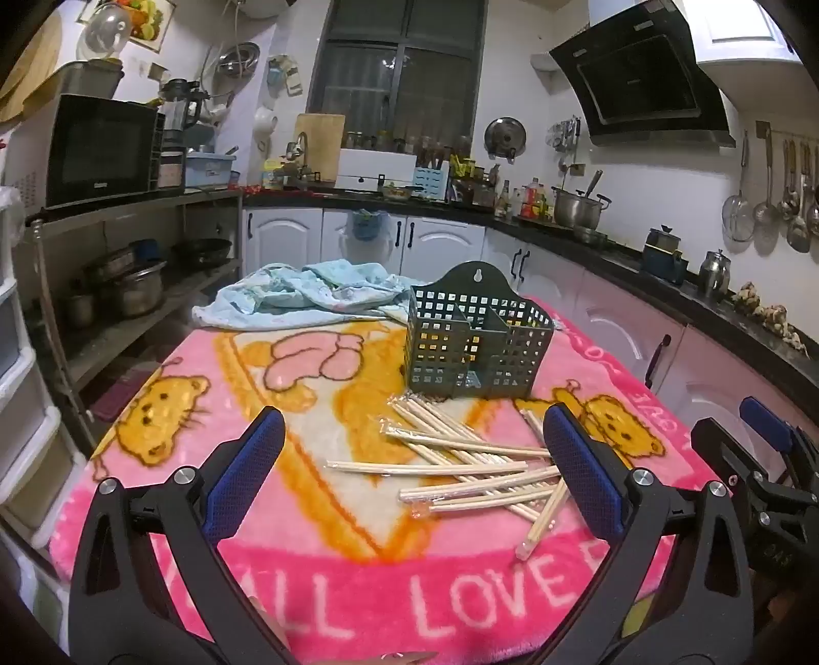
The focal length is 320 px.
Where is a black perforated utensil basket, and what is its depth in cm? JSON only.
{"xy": [476, 340], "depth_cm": 38.2}
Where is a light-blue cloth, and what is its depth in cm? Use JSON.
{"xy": [280, 296], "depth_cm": 53.3}
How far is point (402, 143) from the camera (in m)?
1.86
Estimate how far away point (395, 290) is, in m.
0.61
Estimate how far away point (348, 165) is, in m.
1.83
